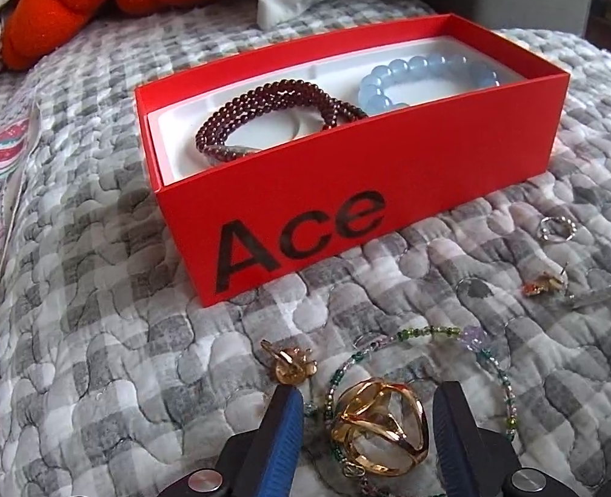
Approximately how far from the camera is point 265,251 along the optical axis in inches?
6.64

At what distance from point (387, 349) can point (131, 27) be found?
0.62m

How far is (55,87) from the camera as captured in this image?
1.381ft

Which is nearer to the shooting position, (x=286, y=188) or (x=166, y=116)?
(x=286, y=188)

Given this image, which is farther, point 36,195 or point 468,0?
point 468,0

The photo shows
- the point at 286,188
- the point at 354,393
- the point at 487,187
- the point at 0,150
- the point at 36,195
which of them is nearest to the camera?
the point at 354,393

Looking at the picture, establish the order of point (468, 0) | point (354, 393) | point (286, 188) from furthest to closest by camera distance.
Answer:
1. point (468, 0)
2. point (286, 188)
3. point (354, 393)

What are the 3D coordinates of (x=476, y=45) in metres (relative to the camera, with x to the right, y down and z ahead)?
(0.092, -0.116, 0.220)

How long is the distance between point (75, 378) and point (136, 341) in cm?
3.0

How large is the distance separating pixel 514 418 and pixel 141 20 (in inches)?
26.87

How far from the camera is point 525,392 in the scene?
5.10 inches

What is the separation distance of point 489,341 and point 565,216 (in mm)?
83

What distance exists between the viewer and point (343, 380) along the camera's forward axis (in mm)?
143

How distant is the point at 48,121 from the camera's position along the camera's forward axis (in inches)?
14.69

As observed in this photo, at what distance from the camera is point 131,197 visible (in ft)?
0.76

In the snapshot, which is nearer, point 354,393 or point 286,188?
point 354,393

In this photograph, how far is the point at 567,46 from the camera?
1.095ft

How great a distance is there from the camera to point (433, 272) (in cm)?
17.2

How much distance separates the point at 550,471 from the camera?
0.11 meters

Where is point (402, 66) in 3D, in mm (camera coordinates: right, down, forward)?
(46, -92, 208)

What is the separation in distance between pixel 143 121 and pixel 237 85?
0.190 feet

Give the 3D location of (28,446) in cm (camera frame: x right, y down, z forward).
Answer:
(-11.2, 7.4, 13.9)

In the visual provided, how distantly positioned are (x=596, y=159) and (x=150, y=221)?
0.24m
